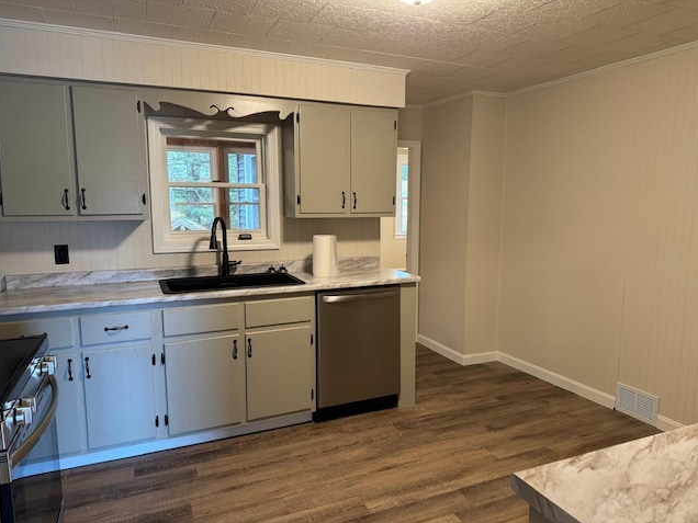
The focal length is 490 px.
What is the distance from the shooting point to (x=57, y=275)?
3.01 m

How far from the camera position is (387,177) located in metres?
3.52

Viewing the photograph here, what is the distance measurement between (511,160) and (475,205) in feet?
1.59

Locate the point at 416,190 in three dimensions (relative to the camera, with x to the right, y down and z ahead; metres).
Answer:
(0.65, -0.69, 4.78)

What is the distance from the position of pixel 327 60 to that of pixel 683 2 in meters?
1.93

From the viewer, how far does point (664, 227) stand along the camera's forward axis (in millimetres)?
3039

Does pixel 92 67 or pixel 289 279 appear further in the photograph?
pixel 289 279

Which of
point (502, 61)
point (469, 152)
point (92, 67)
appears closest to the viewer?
point (92, 67)

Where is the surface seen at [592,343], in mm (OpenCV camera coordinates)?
(1753, 594, 3563)

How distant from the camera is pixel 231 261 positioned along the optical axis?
3424 mm

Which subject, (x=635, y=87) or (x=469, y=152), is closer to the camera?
(x=635, y=87)

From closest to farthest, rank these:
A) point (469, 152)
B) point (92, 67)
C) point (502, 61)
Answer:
1. point (92, 67)
2. point (502, 61)
3. point (469, 152)

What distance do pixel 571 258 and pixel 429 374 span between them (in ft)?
4.75

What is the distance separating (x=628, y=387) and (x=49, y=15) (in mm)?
4041

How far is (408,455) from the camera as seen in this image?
281 cm

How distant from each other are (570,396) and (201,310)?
2711 mm

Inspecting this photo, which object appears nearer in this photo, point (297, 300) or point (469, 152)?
point (297, 300)

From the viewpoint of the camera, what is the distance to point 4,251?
291cm

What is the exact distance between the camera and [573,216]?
3646mm

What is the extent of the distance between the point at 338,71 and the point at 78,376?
241 cm

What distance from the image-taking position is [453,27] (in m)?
2.61

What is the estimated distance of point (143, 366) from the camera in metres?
2.74

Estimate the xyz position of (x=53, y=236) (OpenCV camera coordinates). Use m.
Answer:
(-1.80, -0.15, 3.00)
